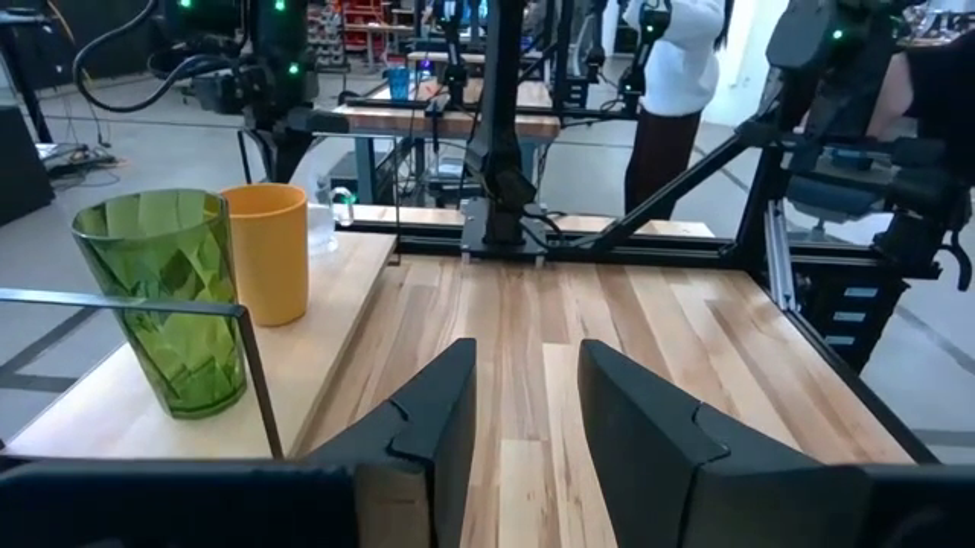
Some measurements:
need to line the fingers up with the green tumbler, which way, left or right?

left

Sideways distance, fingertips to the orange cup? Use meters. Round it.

0.22 left

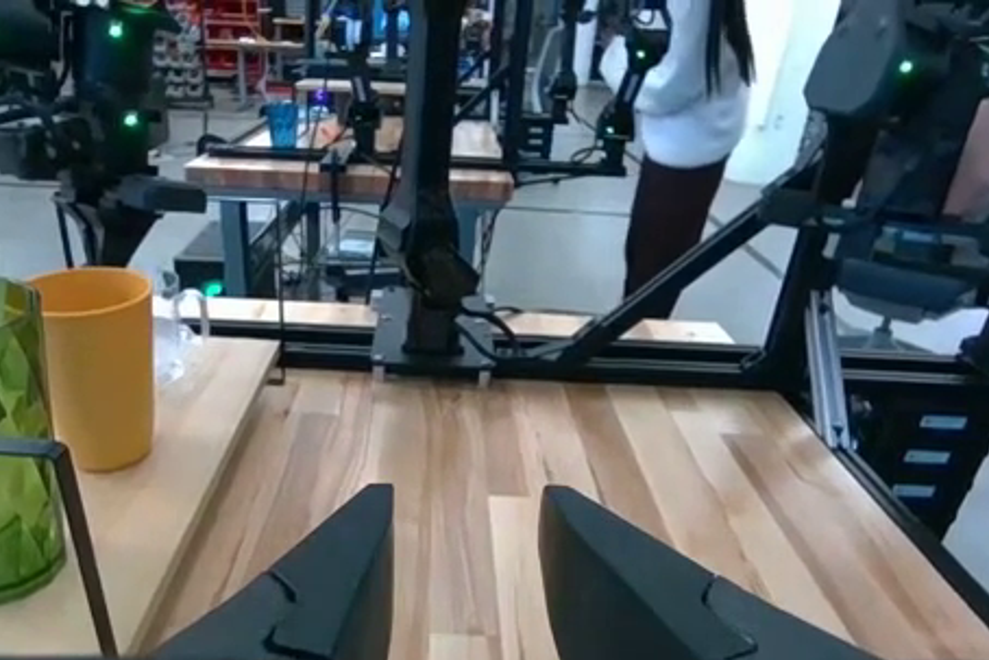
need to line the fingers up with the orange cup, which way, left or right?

left

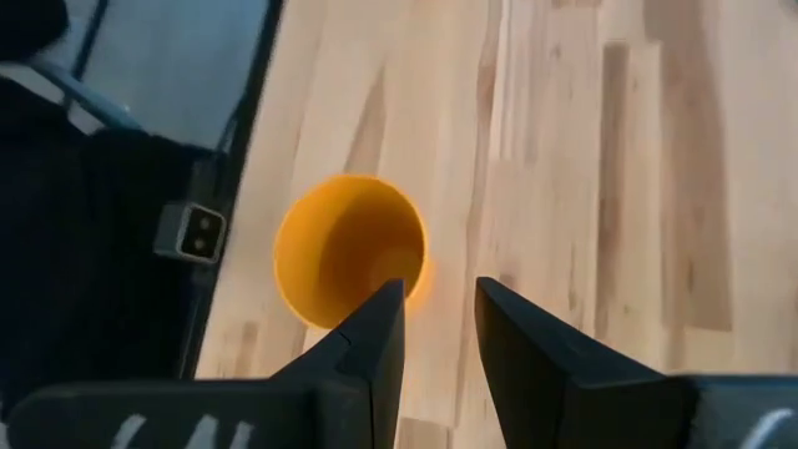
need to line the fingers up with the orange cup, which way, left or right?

left

